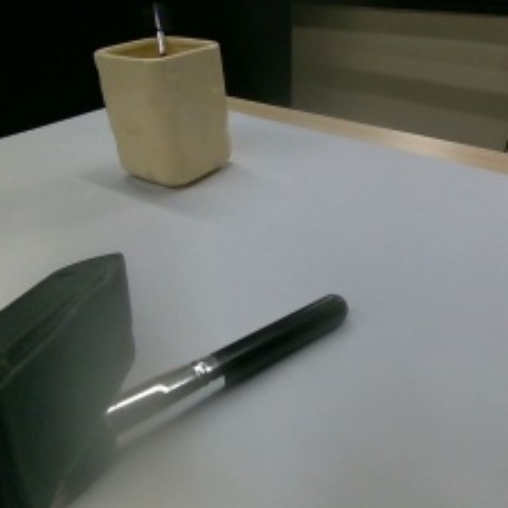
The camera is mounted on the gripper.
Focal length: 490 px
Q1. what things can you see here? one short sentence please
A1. there's a brush and a cream-colored cup with a thin stick-like thing in it on a white table, plus a dark gripper finger at the left.

Q2. Could you tell me whether the cup at (165, 109) would fit into a gap 7.6 cm wide? Reply YES or NO.
A2. NO

Q3. What's the range from the camera to the cup at (165, 109), in cm? Tell me briefly.
A3. 38.0 cm or so.

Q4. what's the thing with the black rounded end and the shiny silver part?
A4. a brush, likely a makeup brush

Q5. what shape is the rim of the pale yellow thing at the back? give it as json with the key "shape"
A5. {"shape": "rounded square"}

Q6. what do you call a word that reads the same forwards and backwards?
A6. a palindrome

